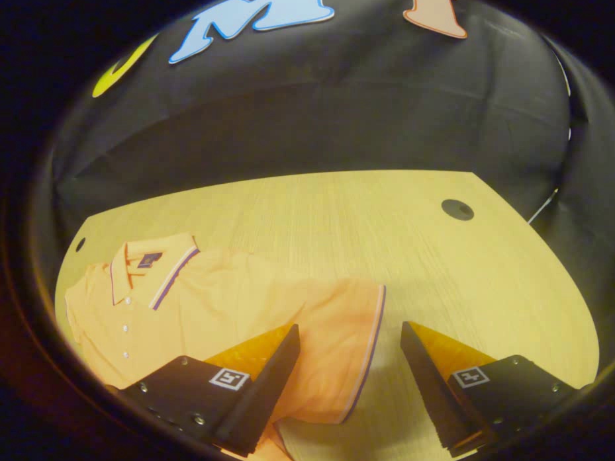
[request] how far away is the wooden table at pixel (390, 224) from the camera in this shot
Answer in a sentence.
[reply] Measured from the camera, the wooden table at pixel (390, 224) is 23.7 centimeters away.
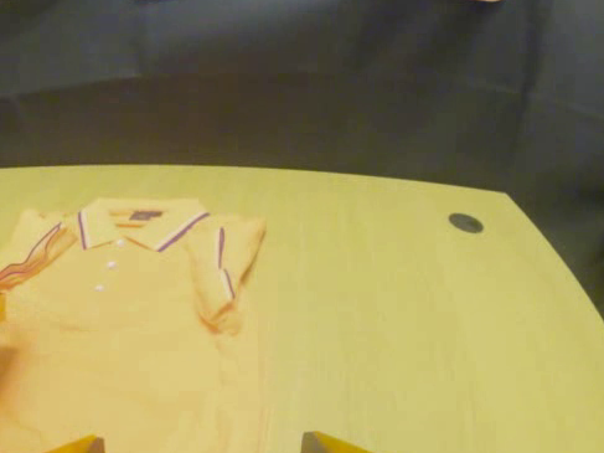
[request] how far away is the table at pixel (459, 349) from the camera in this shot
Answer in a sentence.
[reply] Measured from the camera, the table at pixel (459, 349) is 33.0 centimeters away.
